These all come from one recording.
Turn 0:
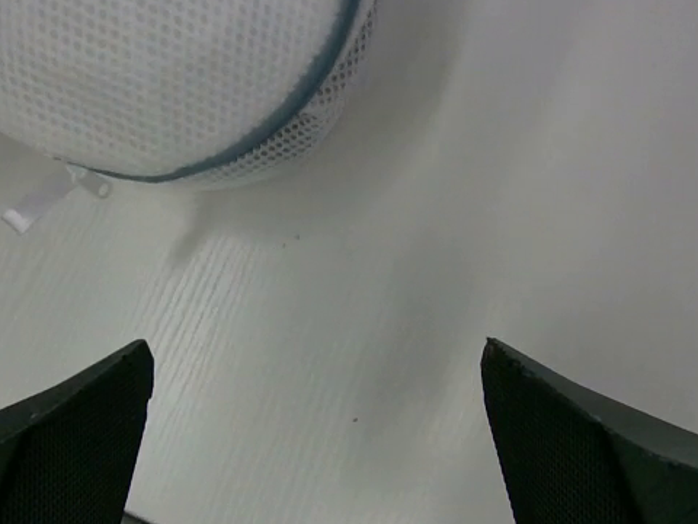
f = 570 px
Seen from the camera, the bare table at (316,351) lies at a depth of 290 mm.
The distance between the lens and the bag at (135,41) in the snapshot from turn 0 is 181 mm.
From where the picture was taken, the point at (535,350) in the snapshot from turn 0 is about 284 mm away.
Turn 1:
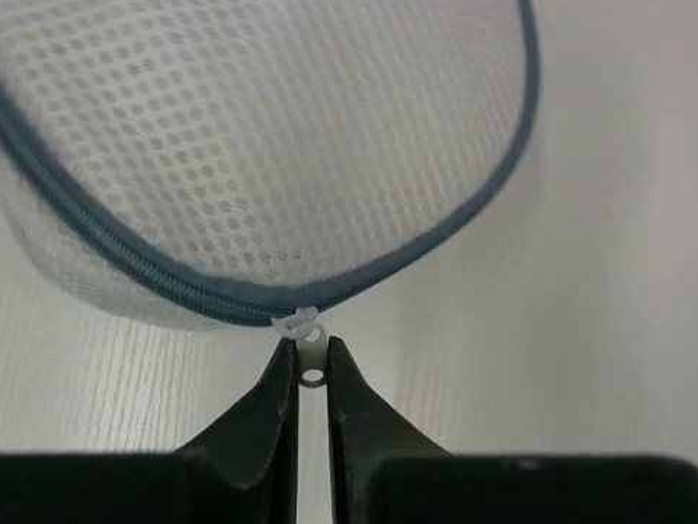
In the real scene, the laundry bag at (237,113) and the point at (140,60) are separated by 24 mm, point to point.
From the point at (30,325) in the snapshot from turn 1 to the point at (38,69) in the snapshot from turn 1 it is 182 mm.
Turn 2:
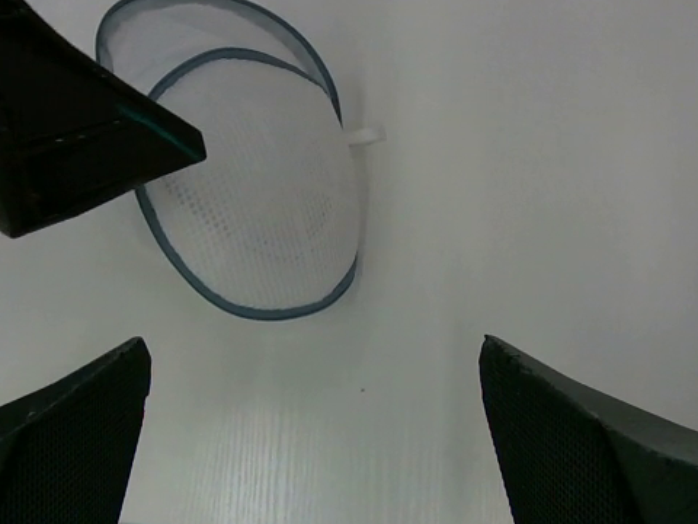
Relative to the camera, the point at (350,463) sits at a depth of 336 mm.
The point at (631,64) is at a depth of 393 mm.
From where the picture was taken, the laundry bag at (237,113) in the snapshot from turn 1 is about 127 mm away.
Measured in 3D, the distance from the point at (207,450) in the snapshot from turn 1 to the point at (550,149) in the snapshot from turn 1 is 259 mm.
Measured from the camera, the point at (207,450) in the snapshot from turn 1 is 78 mm away.
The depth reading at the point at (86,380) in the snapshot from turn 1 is 262 mm.
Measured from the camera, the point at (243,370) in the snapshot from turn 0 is 291 mm away.
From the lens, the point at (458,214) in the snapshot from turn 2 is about 376 mm away.
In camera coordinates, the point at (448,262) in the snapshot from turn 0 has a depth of 290 mm.
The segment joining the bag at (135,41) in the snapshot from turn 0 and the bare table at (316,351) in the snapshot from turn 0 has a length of 168 mm.
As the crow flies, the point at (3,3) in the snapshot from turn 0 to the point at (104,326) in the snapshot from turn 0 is 167 mm.
